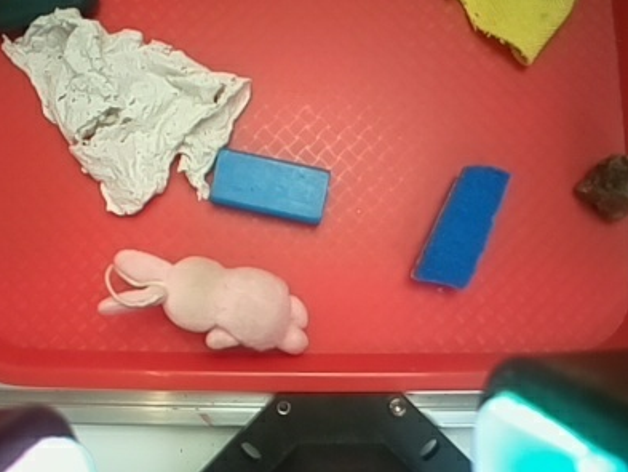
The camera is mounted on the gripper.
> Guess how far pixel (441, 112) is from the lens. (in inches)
12.0
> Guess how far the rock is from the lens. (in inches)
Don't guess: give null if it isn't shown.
11.1
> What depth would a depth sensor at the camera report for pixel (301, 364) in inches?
11.0
